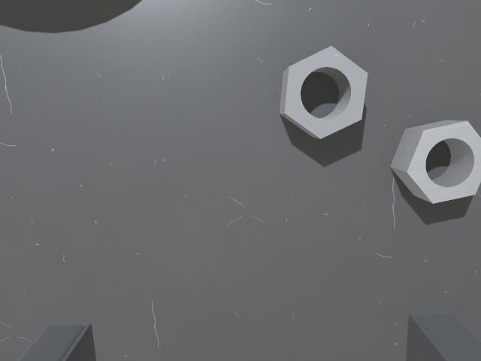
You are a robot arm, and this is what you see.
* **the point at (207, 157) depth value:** 0.204 meters
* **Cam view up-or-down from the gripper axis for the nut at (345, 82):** up
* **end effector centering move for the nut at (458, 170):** right: 0.114 meters / up: 0.030 meters
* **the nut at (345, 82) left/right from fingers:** right: 0.049 meters
